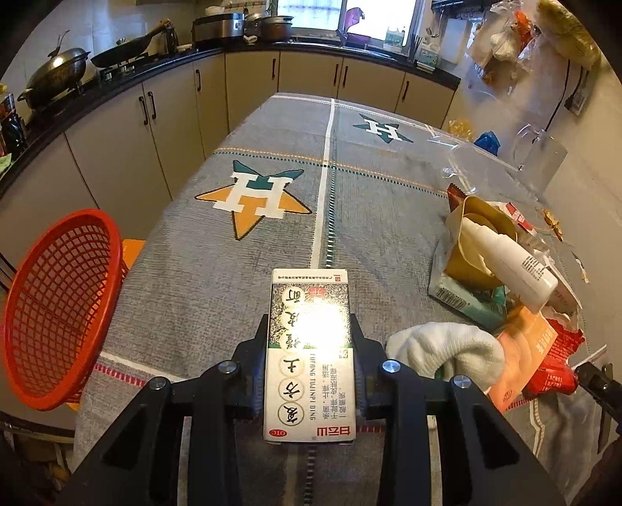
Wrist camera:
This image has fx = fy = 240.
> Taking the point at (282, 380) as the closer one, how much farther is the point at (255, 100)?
Approximately 1.181 metres
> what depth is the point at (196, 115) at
Approximately 1.013 metres
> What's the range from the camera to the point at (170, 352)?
Approximately 0.117 metres
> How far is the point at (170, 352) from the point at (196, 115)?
Approximately 1.331 metres
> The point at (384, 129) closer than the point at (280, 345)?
Nope
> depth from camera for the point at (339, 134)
Approximately 0.308 metres
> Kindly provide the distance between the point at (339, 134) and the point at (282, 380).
Approximately 0.322 metres
